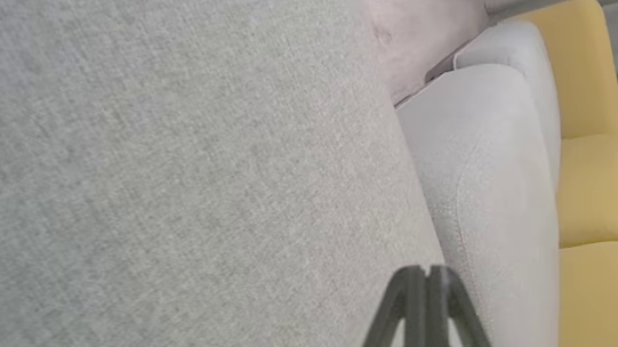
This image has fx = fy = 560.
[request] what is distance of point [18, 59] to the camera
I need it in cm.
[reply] 14.4 cm
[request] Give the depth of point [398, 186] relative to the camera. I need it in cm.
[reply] 33.9 cm
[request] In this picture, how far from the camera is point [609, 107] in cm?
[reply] 252.7 cm
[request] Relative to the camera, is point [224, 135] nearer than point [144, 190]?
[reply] no
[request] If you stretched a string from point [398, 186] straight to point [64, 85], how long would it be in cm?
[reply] 22.0 cm
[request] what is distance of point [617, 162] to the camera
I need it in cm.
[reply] 209.2 cm
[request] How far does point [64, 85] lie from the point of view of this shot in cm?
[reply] 15.2 cm
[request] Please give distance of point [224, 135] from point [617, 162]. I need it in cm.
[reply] 227.7 cm
